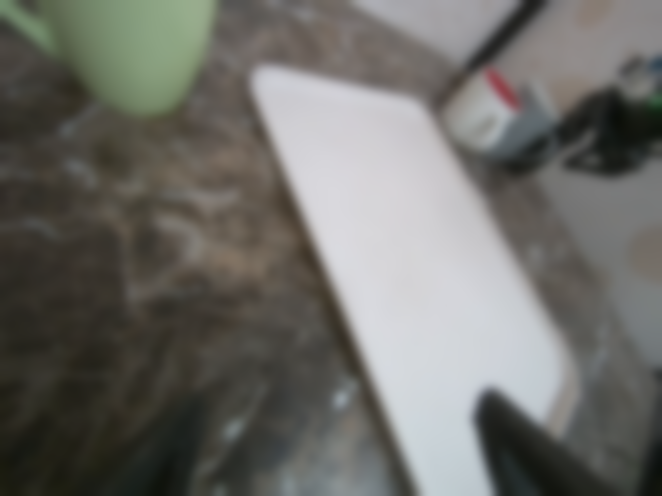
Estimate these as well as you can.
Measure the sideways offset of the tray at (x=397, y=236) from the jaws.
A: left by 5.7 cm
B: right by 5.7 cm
B

